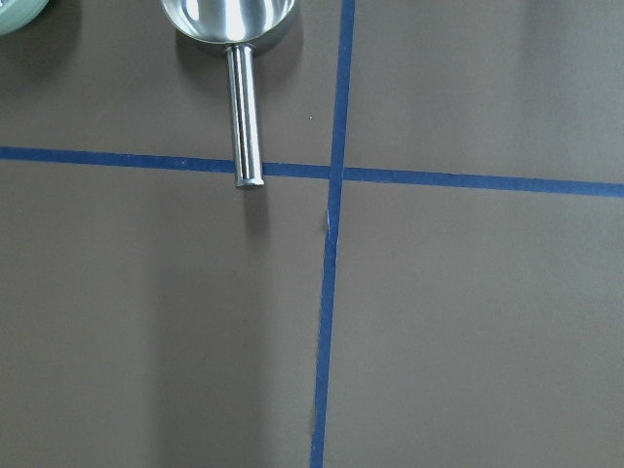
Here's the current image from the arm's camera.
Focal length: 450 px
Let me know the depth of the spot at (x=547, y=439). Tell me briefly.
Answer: About 35.1 centimetres.
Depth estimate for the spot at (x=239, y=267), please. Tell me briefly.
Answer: Maybe 35.2 centimetres.
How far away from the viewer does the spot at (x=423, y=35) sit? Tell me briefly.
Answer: 34.4 centimetres from the camera.
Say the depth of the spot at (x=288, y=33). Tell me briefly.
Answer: Estimated at 34.5 centimetres.
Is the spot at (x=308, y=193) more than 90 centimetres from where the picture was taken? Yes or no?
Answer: no
